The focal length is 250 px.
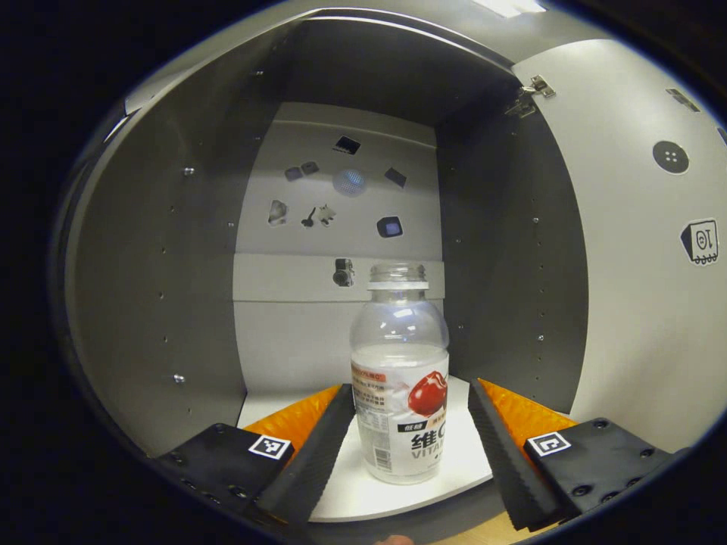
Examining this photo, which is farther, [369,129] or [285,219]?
[369,129]

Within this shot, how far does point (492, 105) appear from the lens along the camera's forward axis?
0.902 ft

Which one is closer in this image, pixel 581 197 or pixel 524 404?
pixel 524 404

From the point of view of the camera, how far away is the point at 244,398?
0.276m

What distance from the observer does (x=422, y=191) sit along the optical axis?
421mm

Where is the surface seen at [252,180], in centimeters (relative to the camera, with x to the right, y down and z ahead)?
(-18.7, -16.7, 34.1)

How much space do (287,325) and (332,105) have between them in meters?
0.487

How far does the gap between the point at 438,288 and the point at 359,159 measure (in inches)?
11.71

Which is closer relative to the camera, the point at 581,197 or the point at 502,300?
the point at 581,197

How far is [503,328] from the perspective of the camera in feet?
0.874

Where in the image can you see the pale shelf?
(349, 492)

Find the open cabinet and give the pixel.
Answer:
[175, 250]

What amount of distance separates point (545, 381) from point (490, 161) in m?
0.354

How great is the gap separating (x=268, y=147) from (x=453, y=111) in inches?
15.10

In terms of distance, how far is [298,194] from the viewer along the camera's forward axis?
1.176 ft

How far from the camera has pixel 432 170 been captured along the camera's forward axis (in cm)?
43.6

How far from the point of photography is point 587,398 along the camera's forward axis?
12.4 cm

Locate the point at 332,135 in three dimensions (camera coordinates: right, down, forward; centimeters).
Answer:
(-7.0, -28.9, 38.8)

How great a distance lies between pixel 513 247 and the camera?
25.9 centimetres

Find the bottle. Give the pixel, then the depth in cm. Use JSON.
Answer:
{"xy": [400, 378], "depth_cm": 11.7}
